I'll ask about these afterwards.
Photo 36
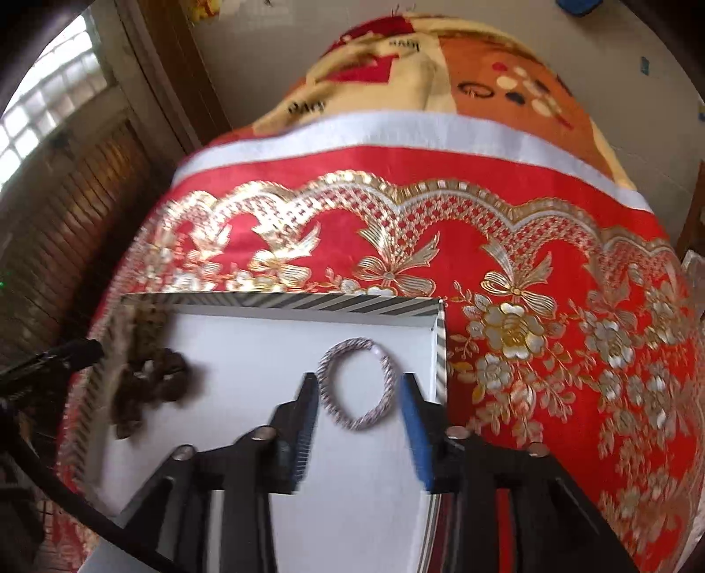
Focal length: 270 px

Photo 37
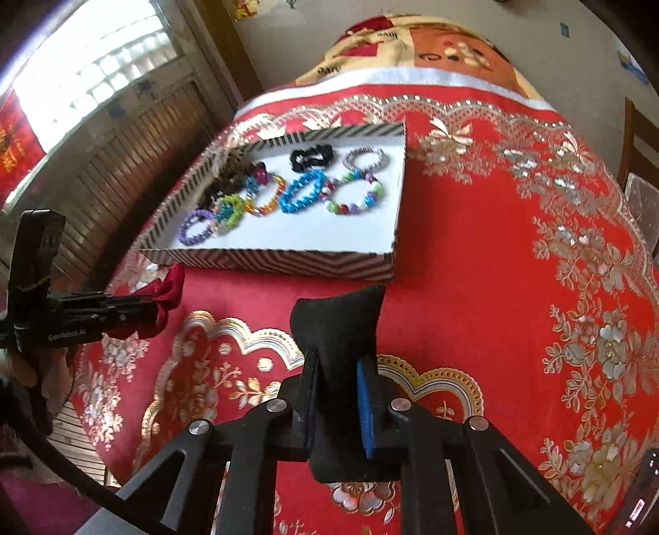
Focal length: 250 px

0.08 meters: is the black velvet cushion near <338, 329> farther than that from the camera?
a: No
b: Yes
b
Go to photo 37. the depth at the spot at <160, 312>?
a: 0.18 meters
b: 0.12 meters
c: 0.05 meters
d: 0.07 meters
a
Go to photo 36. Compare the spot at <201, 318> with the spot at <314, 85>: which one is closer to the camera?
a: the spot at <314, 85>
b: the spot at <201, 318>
b
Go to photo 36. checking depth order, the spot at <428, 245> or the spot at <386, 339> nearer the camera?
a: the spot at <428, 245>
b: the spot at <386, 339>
b
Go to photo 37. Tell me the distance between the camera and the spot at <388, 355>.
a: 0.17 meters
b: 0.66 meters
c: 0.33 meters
a
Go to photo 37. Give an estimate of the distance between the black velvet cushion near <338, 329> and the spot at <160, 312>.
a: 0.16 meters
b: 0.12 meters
a
